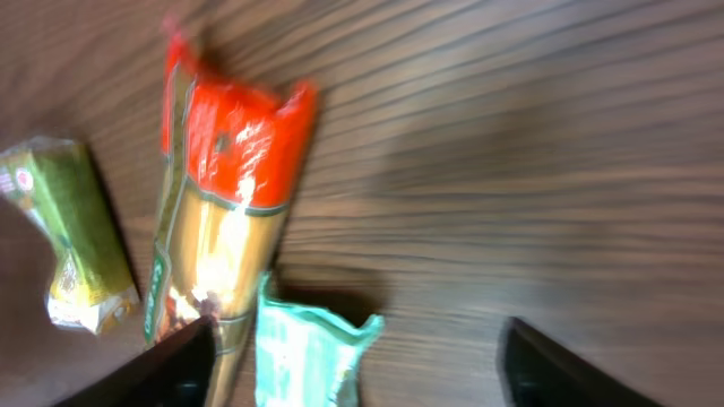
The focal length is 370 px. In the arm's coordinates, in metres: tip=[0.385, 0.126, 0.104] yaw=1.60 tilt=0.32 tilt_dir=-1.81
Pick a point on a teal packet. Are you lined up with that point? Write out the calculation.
Teal packet: pixel (312, 345)
Going straight down, the gripper lands at: (423, 200)
Offset right in the picture ≈ -0.053 m
Offset up in the picture ≈ -0.084 m
Picture right, in the arm's axes = (cos(yaw), sin(yaw)) = (cos(1.60), sin(1.60)) = (-0.029, 1.000)
Picture up, in the arm's axes = (-sin(yaw), cos(yaw)) = (-1.000, -0.029)
Move = offset right · picture right + offset up · picture up = -0.053 · (-0.029, 1.000) + (-0.084) · (-1.000, -0.029) = (0.086, -0.051) m
Goal = tip + move = (0.385, 0.126) + (0.086, -0.051) = (0.471, 0.075) m
Distance to move = √(0.086² + (-0.051)²) = 0.100 m
Lined up (within 0.02 m)? 0.100 ≥ 0.02, so no
